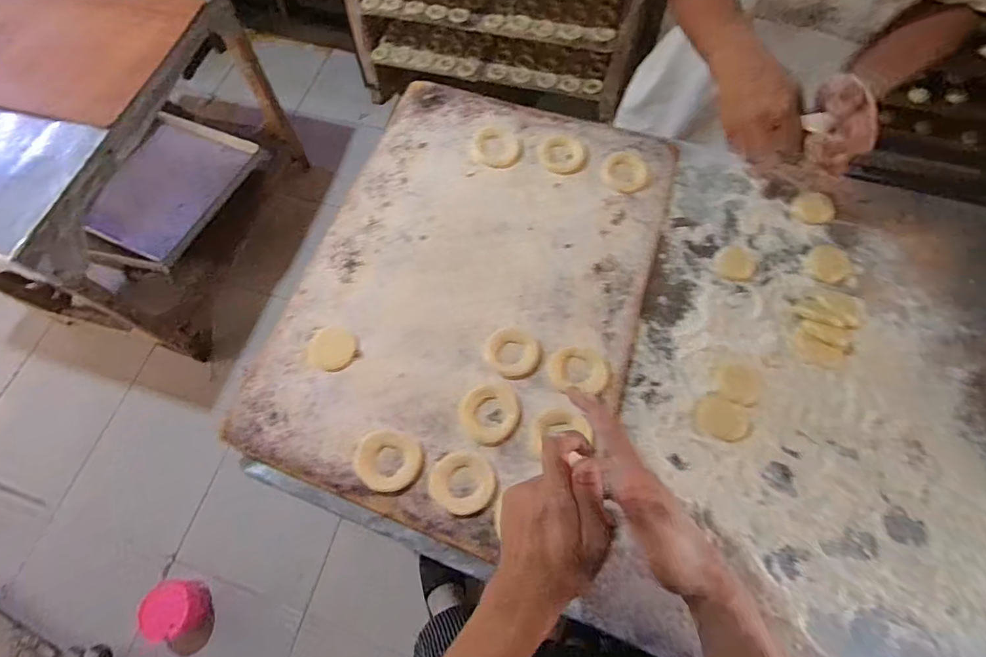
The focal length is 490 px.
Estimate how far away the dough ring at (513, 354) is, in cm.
58.8
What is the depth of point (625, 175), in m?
0.688
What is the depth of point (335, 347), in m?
0.604
